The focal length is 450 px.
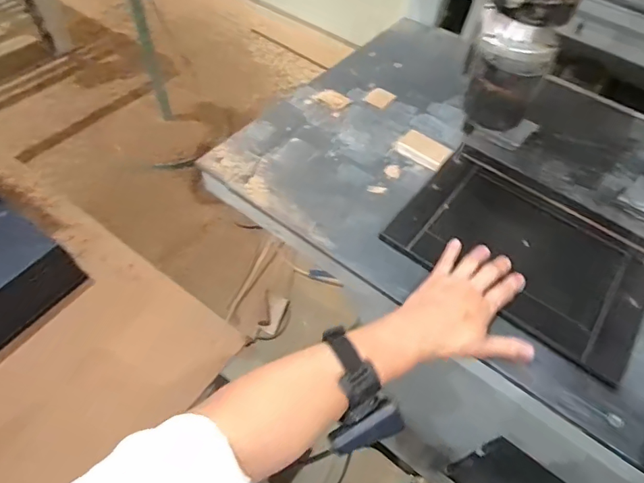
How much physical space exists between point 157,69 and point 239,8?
1.569 ft

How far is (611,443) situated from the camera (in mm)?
436

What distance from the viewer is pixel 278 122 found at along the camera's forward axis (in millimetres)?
652

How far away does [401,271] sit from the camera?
0.517 meters

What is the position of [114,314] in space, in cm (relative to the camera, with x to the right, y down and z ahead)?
(-33.0, 11.5, 72.7)

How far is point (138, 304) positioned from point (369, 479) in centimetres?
67.5

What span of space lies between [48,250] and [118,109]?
51.27 inches

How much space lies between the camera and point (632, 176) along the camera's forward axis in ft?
2.091

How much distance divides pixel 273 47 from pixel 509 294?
1799 mm

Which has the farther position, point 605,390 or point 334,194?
point 334,194

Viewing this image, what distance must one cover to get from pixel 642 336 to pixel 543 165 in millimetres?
259

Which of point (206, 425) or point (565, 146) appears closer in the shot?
point (206, 425)

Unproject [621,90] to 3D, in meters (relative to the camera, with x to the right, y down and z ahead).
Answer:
(0.583, -0.293, 0.865)

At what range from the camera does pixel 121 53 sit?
1.936m

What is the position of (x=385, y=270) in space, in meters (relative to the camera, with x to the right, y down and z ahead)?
(0.073, 0.033, 0.517)

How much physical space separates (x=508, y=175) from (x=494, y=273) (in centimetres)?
19.6

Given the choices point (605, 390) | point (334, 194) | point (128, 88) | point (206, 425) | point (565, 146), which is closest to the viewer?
point (206, 425)

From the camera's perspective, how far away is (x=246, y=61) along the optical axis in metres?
1.911

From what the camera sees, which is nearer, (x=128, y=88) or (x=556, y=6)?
(x=556, y=6)

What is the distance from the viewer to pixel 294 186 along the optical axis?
586 mm

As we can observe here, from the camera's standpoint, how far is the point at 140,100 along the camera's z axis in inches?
71.10

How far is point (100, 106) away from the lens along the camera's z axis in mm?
1739

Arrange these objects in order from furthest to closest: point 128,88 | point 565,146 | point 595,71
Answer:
point 128,88 → point 595,71 → point 565,146
